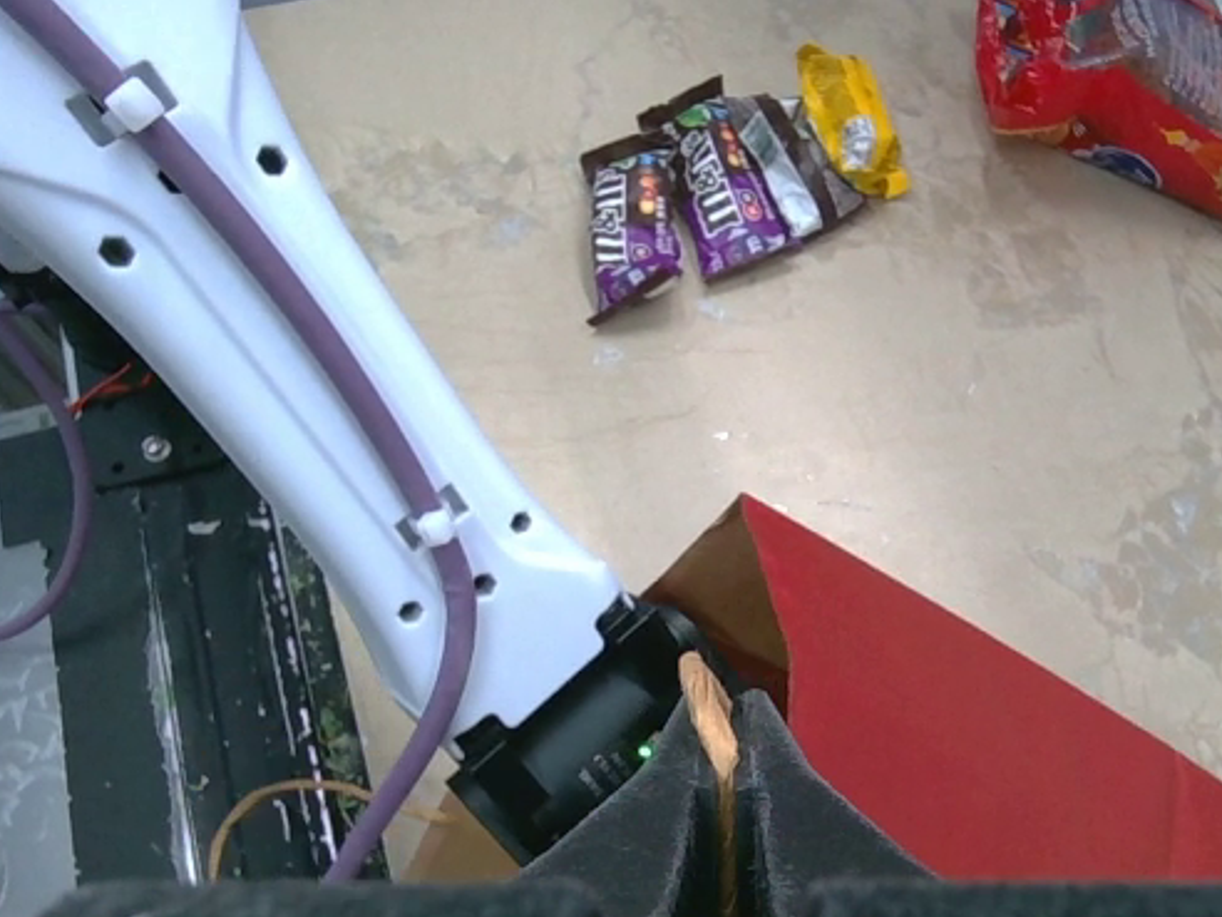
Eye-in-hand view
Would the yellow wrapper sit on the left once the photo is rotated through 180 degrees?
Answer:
yes
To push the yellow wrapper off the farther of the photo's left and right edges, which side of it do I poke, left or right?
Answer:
right
